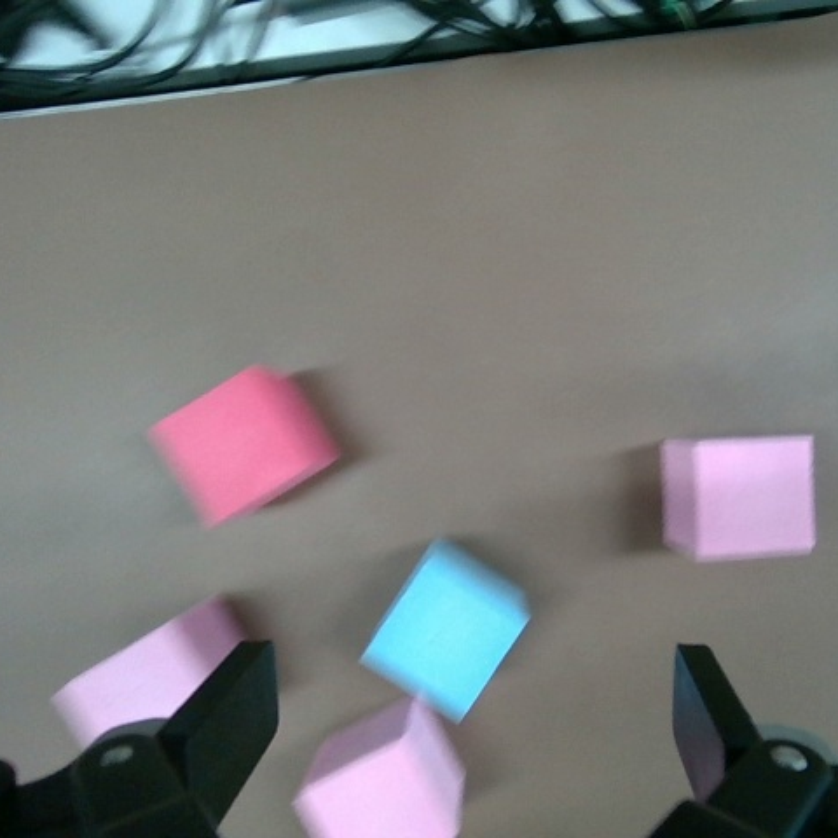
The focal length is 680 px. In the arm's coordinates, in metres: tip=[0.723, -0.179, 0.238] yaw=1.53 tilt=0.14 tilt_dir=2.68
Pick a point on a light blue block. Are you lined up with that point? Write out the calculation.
Light blue block: at (447, 629)
Spot straight below the gripper: (478, 545)
Offset right in the picture ≈ -0.016 m
Offset up in the picture ≈ -0.035 m
Picture right, in the arm's axes = (cos(yaw), sin(yaw)) = (cos(1.53), sin(1.53)) = (0.041, 0.999)
Picture up, in the arm's axes = (-sin(yaw), cos(yaw)) = (-0.999, 0.041)
Move = offset right × picture right + offset up × picture up = -0.016 × (0.041, 0.999) + (-0.035) × (-0.999, 0.041) = (0.034, -0.017) m
Target = tip + move = (0.723, -0.179) + (0.034, -0.017) = (0.757, -0.196) m
Length of the move = √(0.034² + (-0.017)²) = 0.038 m
Lined up (within 0.02 m)? 0.038 ≥ 0.02, so no
